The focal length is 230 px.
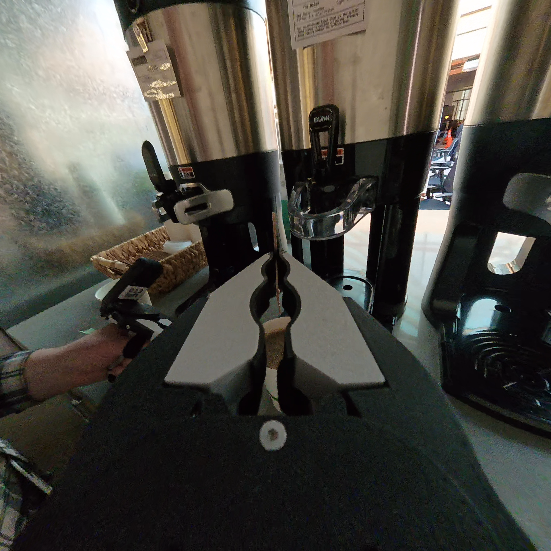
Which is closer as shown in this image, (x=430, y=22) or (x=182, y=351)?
(x=182, y=351)

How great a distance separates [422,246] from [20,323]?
43.60 inches

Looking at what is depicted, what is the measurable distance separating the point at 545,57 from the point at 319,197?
23.0 cm

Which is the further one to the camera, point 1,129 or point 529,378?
point 1,129

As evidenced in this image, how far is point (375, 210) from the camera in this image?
0.423 metres

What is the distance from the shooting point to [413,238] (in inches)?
14.56

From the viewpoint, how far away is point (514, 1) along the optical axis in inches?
8.64

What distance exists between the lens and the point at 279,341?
1.055ft

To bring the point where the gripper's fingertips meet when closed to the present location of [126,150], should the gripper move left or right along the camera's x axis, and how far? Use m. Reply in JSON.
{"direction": "left", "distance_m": 0.520}

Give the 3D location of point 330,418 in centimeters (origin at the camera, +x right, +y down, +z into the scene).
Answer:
(1.3, 3.2, 5.2)

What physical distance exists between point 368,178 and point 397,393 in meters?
0.292

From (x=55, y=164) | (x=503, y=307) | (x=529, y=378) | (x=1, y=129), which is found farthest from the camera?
(x=55, y=164)

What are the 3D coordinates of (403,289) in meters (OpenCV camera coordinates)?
(0.229, 0.024, 0.414)

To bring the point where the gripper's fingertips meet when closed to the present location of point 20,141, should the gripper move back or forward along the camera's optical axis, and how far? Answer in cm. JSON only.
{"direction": "forward", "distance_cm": 44.0}

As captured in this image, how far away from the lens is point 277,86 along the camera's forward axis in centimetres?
30.2

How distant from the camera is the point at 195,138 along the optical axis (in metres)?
0.378

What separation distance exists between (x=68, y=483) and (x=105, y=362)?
0.372 metres

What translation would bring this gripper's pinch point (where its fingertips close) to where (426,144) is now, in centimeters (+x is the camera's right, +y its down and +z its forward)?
(19.1, -15.0, 14.0)

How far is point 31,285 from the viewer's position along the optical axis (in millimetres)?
657

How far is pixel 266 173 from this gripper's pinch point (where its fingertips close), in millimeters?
334

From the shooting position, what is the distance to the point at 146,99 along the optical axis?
1.217 feet

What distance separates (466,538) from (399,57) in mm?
340

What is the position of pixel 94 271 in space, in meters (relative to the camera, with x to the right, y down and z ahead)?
(-0.621, -0.013, 0.794)

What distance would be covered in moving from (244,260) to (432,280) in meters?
0.441

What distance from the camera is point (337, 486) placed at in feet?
0.139

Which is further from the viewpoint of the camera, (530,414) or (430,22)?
(530,414)

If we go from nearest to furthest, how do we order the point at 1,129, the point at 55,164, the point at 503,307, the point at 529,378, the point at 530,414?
the point at 530,414 → the point at 529,378 → the point at 503,307 → the point at 1,129 → the point at 55,164
